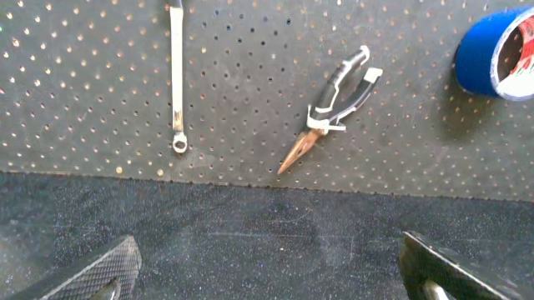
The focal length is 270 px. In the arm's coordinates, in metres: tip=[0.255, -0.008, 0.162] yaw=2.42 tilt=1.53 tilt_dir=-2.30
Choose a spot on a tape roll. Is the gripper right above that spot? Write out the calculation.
Tape roll: at (494, 63)
Going straight down, the gripper lands: below the image
Gap right in the image ≈ 0.228 m
Gap up in the image ≈ 0.222 m
Image right, in the arm's axes = (cos(yaw), sin(yaw)) = (cos(2.42), sin(2.42)) = (-0.751, 0.661)
Image up, in the arm's axes = (-sin(yaw), cos(yaw)) = (-0.661, -0.751)
Move = gap right × image right + gap up × image up = 0.228 × (-0.751, 0.661) + 0.222 × (-0.661, -0.751) = (-0.318, -0.016) m
New position = tip + move = (0.255, -0.008) + (-0.318, -0.016) = (-0.063, -0.024) m
Length of the move = √((-0.318)² + (-0.016)²) = 0.318 m
Lined up (within 0.02 m)? 0.318 ≥ 0.02, so no
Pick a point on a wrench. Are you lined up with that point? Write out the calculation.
Wrench: at (177, 69)
Going straight down, the gripper lands: below the image
Gap right in the image ≈ -0.103 m
Gap up in the image ≈ 0.241 m
Image right, in the arm's axes = (cos(yaw), sin(yaw)) = (cos(2.42), sin(2.42)) = (-0.751, 0.661)
Image up, in the arm's axes = (-sin(yaw), cos(yaw)) = (-0.661, -0.751)
Move = gap right × image right + gap up × image up = -0.103 × (-0.751, 0.661) + 0.241 × (-0.661, -0.751) = (-0.082, -0.249) m
New position = tip + move = (0.255, -0.008) + (-0.082, -0.249) = (0.173, -0.257) m
Length of the move = √((-0.082)² + (-0.249)²) = 0.262 m
Lined up (within 0.02 m)? 0.262 ≥ 0.02, so no
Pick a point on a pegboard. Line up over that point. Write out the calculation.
Pegboard: at (436, 141)
Going straight down, the gripper lands: below the image
Gap right in the image ≈ 0.241 m
Gap up in the image ≈ 0.264 m
Image right, in the arm's axes = (cos(yaw), sin(yaw)) = (cos(2.42), sin(2.42)) = (-0.751, 0.661)
Image up, in the arm's axes = (-sin(yaw), cos(yaw)) = (-0.661, -0.751)
Move = gap right × image right + gap up × image up = 0.241 × (-0.751, 0.661) + 0.264 × (-0.661, -0.751) = (-0.355, -0.039) m
New position = tip + move = (0.255, -0.008) + (-0.355, -0.039) = (-0.100, -0.047) m
Length of the move = √((-0.355)² + (-0.039)²) = 0.357 m
Already lined up (within 0.02 m)? 0.357 ≥ 0.02, so no
